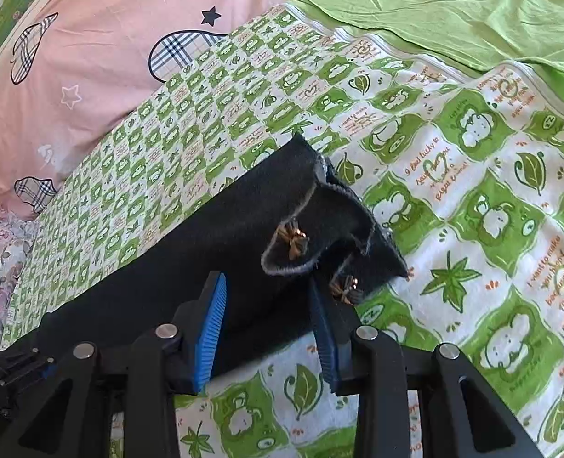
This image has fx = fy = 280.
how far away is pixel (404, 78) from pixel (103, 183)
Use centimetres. 53.2 cm
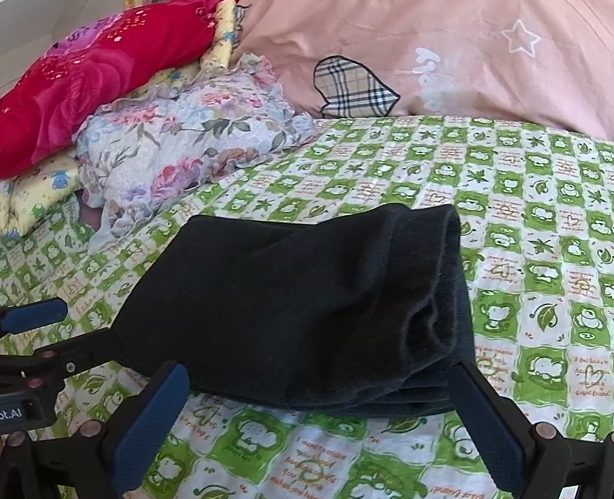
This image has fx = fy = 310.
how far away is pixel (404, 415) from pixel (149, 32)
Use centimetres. 65.7 cm
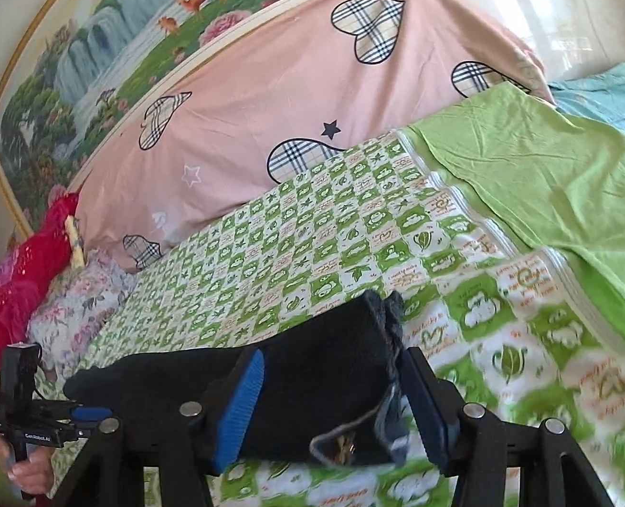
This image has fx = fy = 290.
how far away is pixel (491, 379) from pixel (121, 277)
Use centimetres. 104.2 cm
